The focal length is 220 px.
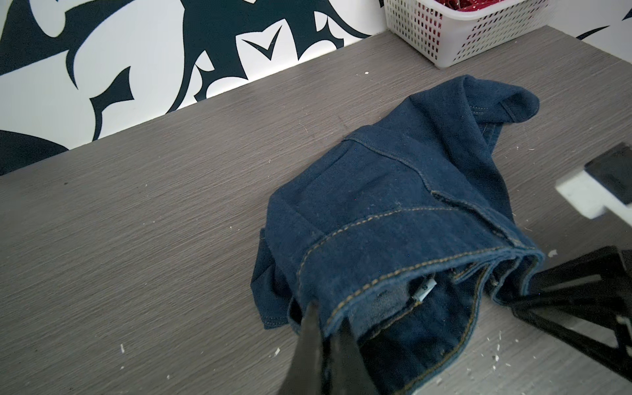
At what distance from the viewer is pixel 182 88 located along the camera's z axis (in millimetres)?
458

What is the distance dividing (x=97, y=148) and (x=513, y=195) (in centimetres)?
68.8

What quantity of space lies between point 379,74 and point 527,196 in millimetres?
309

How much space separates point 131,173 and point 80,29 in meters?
0.216

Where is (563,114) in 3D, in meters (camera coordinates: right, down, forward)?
(0.372, -0.109, 0.342)

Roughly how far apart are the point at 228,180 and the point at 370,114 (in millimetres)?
258

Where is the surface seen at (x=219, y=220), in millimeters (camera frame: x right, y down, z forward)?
(-147, 40, 313)

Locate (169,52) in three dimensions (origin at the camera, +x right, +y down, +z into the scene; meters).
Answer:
(-0.287, -0.238, 0.410)

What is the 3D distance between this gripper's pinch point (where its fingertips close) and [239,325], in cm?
19.8

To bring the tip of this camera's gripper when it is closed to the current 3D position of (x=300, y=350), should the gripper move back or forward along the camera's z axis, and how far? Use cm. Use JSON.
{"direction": "back", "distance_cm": 2.7}

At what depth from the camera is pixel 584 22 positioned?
461 millimetres

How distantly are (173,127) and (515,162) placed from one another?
22.51 inches

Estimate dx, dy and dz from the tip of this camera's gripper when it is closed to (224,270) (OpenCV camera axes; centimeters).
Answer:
(-12.3, 4.4, 18.2)

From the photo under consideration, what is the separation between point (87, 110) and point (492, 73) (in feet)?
2.487

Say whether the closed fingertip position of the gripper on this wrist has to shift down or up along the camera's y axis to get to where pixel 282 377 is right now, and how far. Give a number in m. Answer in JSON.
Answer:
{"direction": "down", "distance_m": 0.122}

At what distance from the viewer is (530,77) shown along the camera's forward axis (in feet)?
1.275

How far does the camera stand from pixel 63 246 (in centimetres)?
31.9

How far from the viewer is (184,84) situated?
1.496 ft

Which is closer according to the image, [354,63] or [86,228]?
[86,228]

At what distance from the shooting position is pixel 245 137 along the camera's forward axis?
0.389m

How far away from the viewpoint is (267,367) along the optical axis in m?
0.223

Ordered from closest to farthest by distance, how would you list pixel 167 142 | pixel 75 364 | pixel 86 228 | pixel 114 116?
pixel 75 364, pixel 86 228, pixel 167 142, pixel 114 116

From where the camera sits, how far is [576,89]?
1.196 feet

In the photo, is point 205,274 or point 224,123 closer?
point 205,274

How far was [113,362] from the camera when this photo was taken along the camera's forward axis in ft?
0.790

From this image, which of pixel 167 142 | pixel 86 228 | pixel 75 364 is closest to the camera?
pixel 75 364

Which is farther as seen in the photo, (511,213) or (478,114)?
(478,114)
